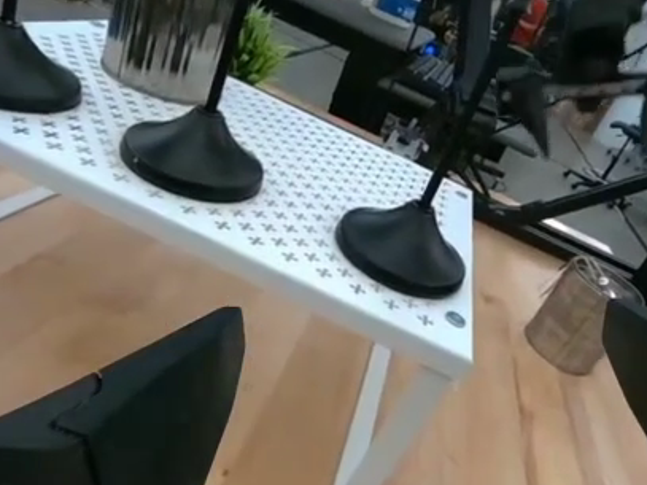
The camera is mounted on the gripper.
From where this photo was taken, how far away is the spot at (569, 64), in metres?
0.475 metres

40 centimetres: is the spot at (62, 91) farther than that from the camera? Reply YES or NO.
NO

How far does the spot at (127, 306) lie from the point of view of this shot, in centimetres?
36.7 centimetres

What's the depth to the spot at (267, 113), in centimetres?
37.5 centimetres

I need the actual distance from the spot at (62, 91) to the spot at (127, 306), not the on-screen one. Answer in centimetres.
15.7 centimetres

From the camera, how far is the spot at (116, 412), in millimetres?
68 millimetres

